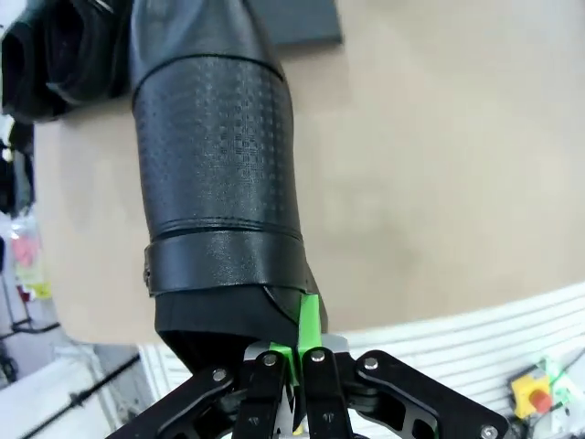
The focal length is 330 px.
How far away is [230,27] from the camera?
4.56 inches

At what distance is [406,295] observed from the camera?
0.398 meters

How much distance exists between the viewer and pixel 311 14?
12.58 inches

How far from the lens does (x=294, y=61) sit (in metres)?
0.393

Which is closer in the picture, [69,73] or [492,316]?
[69,73]

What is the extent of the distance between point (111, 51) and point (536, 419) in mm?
980

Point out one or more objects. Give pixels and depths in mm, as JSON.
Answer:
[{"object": "shoe", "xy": [215, 175], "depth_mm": 116}]

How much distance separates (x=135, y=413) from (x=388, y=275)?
173.1 centimetres

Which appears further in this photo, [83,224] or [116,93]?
[83,224]

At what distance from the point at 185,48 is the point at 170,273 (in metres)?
0.088

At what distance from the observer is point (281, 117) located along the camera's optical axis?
129 millimetres

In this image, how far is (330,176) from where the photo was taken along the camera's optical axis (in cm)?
39.9

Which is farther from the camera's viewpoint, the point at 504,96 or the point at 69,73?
the point at 504,96

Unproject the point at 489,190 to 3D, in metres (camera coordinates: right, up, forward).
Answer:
(0.250, 0.044, 0.380)

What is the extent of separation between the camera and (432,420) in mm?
76

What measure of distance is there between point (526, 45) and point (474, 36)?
0.094 meters

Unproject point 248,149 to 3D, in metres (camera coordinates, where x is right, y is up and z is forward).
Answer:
(-0.018, 0.028, 0.120)

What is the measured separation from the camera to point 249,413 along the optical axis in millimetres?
84
